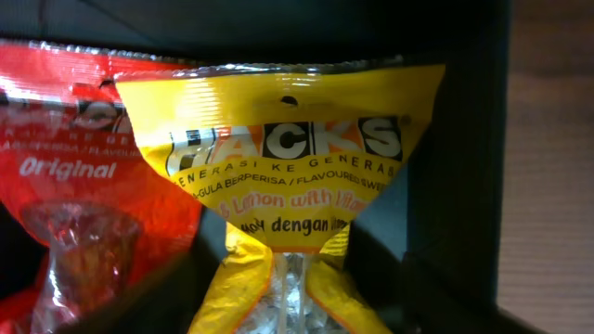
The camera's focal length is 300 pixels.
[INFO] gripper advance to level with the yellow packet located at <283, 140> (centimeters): 4.7
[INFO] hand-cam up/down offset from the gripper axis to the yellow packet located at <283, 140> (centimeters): up: 2.8
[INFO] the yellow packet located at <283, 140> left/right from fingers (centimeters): left: 0.5
